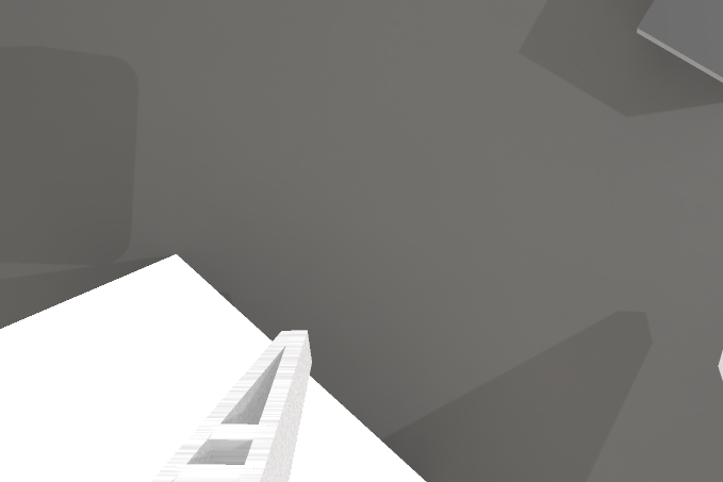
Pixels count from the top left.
Is point <422, 380> on the gripper's right or left side?
Answer:
It's left for point <422, 380>.
How far forward, along the gripper's axis, is point <37, 104> from the tips of the jaws? I need it in inches.
Answer:
I'd say 2.4 in.
Which side would I find the block at <151, 387> on relative to my fingers, left or right?
Answer:
Pretty sure it's left.
How far must you still advance to be level with point <422, 380>? I need it in inches.
Answer:
Estimated 0.8 in.
fingertips to point <51, 295> under 8.9 in?
Answer:
Yes.
For alignment with point <37, 104>, what lateral step should the arm take? I need it in inches.
Answer:
Roughly 4.1 in to the left.
